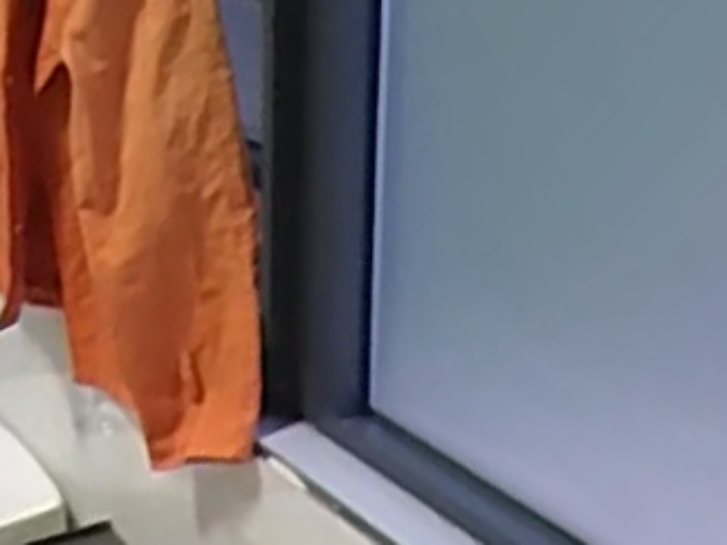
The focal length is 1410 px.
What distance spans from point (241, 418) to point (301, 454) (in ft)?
0.212

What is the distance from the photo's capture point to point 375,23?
3.321 feet

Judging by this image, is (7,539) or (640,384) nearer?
(7,539)

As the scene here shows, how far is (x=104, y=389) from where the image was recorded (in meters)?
1.310

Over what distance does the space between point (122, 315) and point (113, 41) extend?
0.716ft

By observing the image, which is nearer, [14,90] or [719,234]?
[14,90]

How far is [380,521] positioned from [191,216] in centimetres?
28.8

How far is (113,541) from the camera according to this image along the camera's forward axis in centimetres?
136.4

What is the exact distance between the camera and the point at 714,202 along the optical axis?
7.530ft

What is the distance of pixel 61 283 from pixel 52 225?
0.059 m

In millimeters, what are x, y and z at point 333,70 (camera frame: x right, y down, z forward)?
(-23, -151, 1051)

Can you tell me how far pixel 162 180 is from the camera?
3.602 ft

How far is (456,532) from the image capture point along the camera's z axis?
102.9cm

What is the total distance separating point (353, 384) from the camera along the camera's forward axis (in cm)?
107.2

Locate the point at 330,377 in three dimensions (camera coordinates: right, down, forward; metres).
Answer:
(-0.025, 0.080, 1.079)

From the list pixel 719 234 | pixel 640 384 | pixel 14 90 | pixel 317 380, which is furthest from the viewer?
pixel 719 234

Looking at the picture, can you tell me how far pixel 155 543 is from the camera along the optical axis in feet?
4.389

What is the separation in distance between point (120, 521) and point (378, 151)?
0.511 m

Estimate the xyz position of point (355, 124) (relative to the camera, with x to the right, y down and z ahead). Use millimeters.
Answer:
(-6, -110, 1044)

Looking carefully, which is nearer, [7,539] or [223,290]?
[223,290]

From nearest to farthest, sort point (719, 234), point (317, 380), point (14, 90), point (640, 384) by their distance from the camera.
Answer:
point (317, 380), point (14, 90), point (640, 384), point (719, 234)

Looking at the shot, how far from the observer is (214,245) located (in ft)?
3.665

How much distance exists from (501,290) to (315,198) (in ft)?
1.178
